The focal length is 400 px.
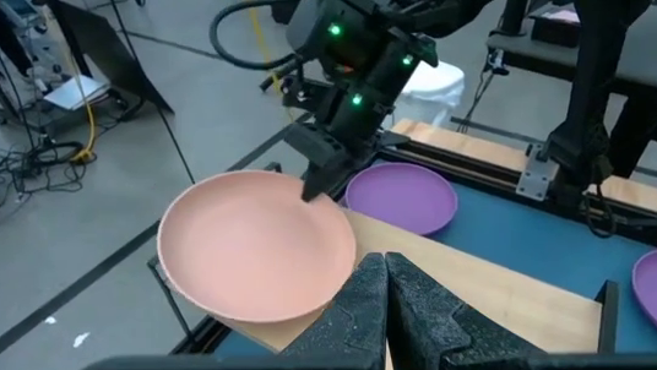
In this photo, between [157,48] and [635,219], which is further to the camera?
[157,48]

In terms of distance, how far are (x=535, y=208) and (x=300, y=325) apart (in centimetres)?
52.3

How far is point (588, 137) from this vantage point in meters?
0.581

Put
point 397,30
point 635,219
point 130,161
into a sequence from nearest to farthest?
point 397,30, point 635,219, point 130,161

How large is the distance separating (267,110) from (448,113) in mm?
1300

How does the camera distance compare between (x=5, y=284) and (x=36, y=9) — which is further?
(x=36, y=9)

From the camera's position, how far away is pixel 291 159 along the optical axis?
85.55 inches

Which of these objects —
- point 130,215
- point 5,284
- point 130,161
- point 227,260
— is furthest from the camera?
point 130,161

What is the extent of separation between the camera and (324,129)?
1.335 ft

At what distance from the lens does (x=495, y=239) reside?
2.123 ft

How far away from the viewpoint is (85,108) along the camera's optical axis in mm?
2635

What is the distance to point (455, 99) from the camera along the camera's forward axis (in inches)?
63.15

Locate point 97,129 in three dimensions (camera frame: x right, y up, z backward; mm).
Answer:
(-1410, 339, -2523)

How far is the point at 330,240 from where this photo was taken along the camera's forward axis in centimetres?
45.4

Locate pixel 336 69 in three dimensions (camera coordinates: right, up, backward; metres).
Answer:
(0.009, 0.114, -0.395)

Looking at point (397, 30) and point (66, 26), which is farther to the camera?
point (66, 26)

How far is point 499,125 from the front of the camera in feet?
7.710

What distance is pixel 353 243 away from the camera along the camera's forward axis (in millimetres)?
442

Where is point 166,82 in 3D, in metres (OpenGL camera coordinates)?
(-1.154, 0.729, -2.928)

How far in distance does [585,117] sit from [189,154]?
2036mm

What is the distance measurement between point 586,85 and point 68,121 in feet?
9.492

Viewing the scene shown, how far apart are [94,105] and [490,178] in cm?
272.0

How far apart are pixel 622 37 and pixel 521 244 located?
329 millimetres
